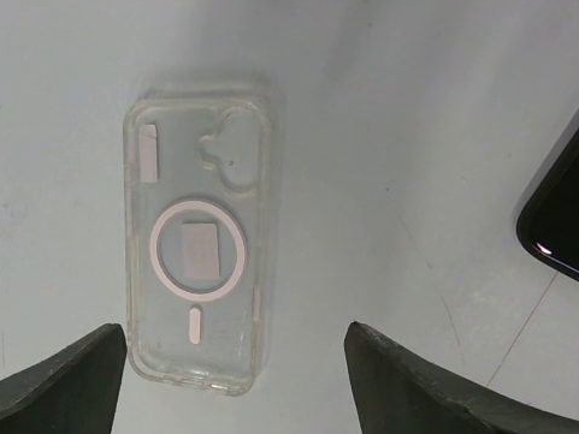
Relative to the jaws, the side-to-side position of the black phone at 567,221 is 5.5 inches to the right.
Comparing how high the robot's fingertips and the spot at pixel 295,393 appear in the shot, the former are higher.
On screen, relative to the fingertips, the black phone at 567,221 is higher.
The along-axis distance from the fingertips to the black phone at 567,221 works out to 2.2 inches.
